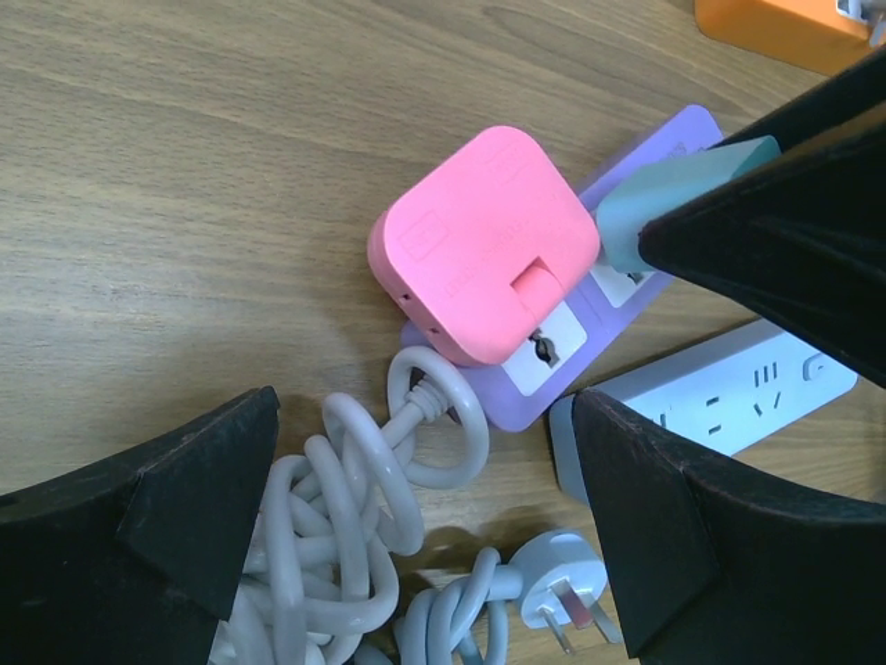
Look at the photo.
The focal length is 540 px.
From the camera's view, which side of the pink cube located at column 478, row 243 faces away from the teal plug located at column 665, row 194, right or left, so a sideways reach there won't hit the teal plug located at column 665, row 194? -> left
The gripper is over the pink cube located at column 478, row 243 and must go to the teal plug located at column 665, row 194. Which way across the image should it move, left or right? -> right
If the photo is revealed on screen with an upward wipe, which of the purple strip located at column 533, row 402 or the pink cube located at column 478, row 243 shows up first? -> the purple strip
